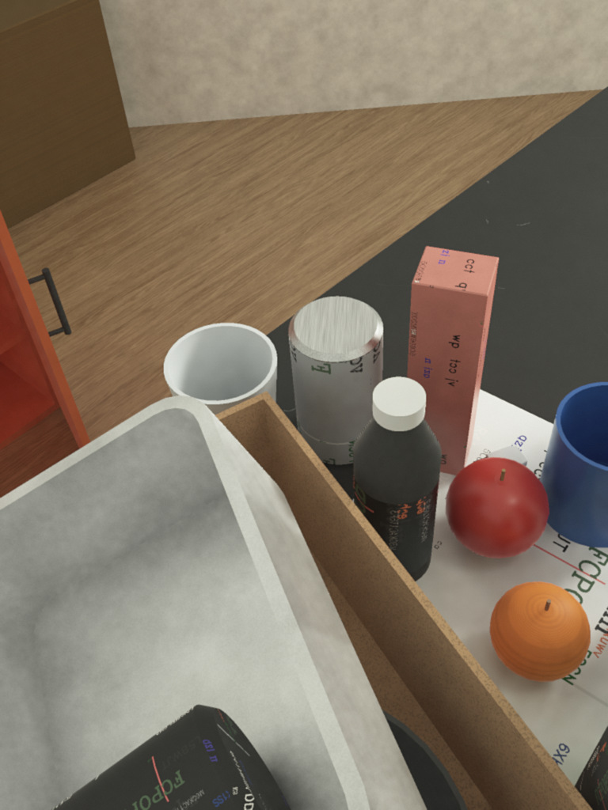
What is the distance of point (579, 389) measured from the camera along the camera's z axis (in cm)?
58.1

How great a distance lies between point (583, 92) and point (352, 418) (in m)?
2.463

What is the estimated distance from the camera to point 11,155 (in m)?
2.272

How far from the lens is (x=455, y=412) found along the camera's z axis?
0.593 meters

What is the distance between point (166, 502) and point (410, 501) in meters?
0.145

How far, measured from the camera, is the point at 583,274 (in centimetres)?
79.1

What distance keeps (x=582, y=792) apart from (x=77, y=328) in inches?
72.90

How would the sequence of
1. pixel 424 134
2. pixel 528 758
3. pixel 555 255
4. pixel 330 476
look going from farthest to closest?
pixel 424 134 > pixel 555 255 > pixel 330 476 > pixel 528 758

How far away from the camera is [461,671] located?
43.3 centimetres

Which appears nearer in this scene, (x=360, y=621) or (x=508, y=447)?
(x=360, y=621)

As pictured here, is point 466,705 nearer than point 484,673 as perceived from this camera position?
No

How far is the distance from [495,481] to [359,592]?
116 mm

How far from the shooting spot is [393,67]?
261.2cm

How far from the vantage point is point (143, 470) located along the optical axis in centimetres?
46.9

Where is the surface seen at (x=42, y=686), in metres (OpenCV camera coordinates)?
(-0.150, 0.161, 0.485)

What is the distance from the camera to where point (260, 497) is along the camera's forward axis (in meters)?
0.423

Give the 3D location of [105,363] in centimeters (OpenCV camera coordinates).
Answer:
(-46.9, -9.8, 200.3)
